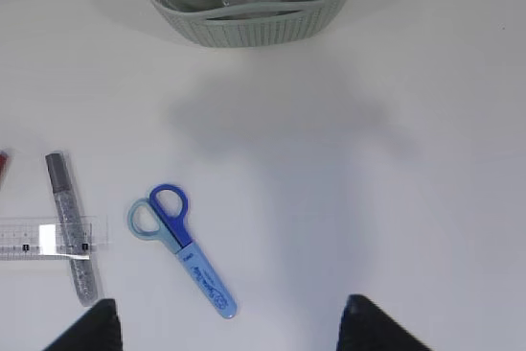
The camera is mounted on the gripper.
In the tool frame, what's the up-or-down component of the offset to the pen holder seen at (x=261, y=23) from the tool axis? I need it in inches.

up by 2.2 inches

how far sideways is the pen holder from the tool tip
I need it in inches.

right by 1.1 inches

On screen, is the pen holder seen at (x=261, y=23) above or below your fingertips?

above

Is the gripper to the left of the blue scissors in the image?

no

